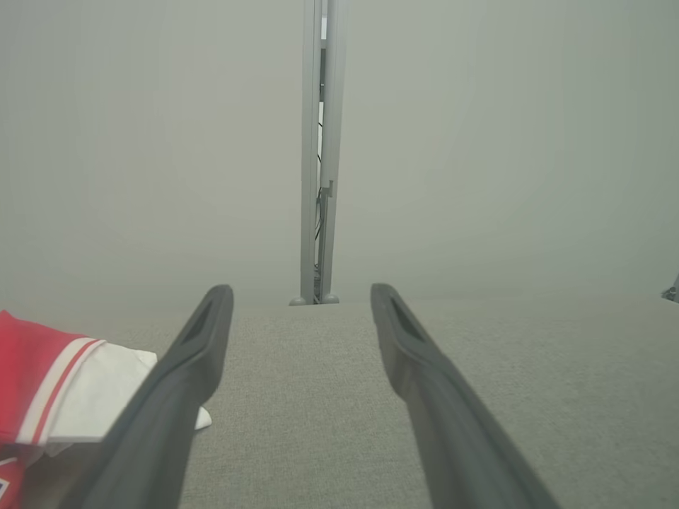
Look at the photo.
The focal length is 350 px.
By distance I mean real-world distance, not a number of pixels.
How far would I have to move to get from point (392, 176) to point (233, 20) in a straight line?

About 40.5 cm

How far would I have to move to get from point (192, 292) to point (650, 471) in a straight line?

About 72.0 cm

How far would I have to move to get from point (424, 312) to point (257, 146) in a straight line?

About 42.9 cm

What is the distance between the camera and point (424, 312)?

About 48.5 cm

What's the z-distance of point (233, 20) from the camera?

About 58.0 cm

